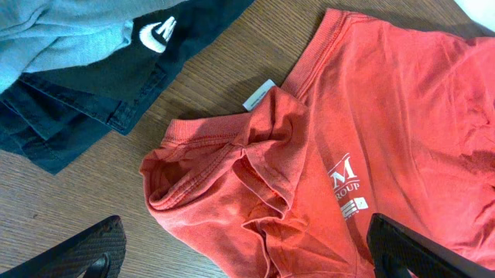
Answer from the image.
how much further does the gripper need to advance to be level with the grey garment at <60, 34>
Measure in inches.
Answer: 2.1 in
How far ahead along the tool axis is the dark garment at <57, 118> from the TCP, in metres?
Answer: 0.074 m
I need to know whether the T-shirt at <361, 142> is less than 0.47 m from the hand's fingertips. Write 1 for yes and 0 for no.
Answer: 1
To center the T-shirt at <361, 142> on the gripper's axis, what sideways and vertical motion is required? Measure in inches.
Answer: right: 4.6 in / down: 1.7 in
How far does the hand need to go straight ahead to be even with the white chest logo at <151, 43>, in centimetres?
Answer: 8.6 cm
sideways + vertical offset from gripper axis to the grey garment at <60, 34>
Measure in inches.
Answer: left: 3.3 in / up: 2.6 in
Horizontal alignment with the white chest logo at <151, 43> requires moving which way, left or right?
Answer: left
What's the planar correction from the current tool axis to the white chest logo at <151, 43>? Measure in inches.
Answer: left: 2.2 in / up: 2.3 in
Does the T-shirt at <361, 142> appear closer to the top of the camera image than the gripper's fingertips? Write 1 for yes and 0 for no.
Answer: 1
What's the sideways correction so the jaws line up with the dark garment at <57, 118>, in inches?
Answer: left: 4.7 in
